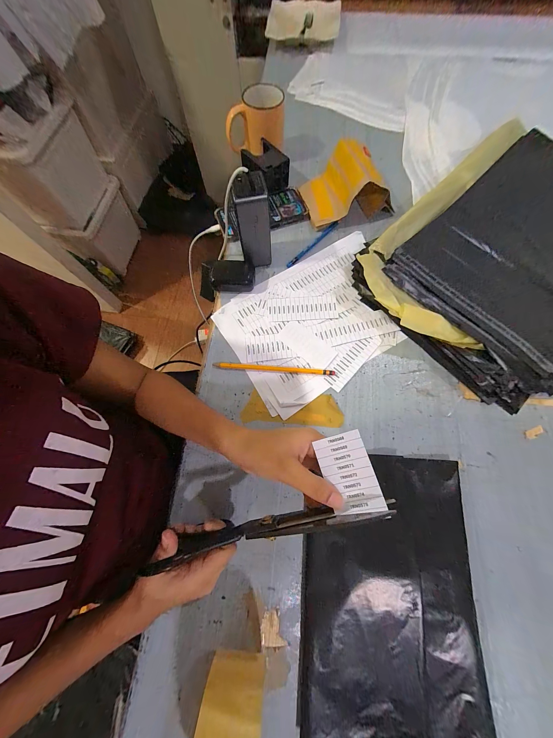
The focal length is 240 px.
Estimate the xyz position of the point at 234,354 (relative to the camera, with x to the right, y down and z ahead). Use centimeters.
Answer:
(-6.7, -2.3, 37.8)

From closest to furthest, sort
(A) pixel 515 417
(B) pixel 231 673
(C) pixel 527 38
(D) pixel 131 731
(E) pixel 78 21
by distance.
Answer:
(B) pixel 231 673 < (D) pixel 131 731 < (A) pixel 515 417 < (C) pixel 527 38 < (E) pixel 78 21

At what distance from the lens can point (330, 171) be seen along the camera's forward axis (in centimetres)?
43.3

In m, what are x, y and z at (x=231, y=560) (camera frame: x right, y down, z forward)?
(-0.055, 0.238, 0.294)

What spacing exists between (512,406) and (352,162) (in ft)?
1.48

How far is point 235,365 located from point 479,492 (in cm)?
37.4

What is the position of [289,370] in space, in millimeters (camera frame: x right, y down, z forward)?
(20, 3, 363)

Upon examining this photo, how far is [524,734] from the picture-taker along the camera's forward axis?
0.806ft

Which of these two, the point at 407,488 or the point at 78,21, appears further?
the point at 78,21

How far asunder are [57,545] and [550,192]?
36.13 inches

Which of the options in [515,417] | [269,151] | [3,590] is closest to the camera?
[3,590]

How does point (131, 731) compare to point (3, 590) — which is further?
point (131, 731)

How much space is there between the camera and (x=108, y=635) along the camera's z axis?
23.8 cm

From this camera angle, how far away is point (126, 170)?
127.9cm

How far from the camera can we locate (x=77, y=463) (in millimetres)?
189

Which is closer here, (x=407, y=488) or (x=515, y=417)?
(x=407, y=488)

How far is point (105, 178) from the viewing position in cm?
119.7

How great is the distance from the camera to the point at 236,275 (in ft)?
1.33

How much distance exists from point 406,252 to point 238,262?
0.28 m

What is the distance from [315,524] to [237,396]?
19.9cm

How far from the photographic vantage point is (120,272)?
1.30 metres

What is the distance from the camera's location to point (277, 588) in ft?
0.93

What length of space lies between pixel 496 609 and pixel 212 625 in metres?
0.33
